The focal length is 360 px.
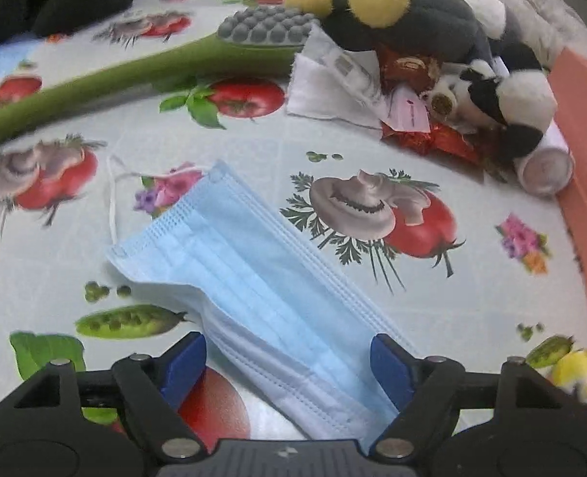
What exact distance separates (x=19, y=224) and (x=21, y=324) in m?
0.073

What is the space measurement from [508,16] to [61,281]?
0.526 metres

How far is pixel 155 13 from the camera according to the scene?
0.388 metres

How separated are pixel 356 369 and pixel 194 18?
0.429 metres

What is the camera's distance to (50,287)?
165mm

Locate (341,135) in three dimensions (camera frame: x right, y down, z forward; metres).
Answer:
(0.037, -0.081, 0.275)

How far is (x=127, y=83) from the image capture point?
0.858ft

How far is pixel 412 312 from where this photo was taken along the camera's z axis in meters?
0.189

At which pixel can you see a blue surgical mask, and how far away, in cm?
[256, 286], 18.0 cm

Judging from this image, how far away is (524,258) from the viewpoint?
229mm

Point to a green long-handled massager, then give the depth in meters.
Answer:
(96, 83), 0.248 meters

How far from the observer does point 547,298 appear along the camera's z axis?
0.210m

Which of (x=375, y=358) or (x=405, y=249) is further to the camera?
(x=405, y=249)

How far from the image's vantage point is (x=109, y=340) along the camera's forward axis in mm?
156

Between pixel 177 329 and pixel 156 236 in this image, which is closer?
pixel 177 329

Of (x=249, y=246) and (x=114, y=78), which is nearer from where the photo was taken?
(x=249, y=246)

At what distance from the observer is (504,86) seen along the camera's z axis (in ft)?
0.805

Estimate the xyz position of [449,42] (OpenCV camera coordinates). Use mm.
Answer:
(142, -181, 275)

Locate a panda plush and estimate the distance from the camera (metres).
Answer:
[426,24], 0.258 metres

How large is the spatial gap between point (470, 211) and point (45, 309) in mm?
285
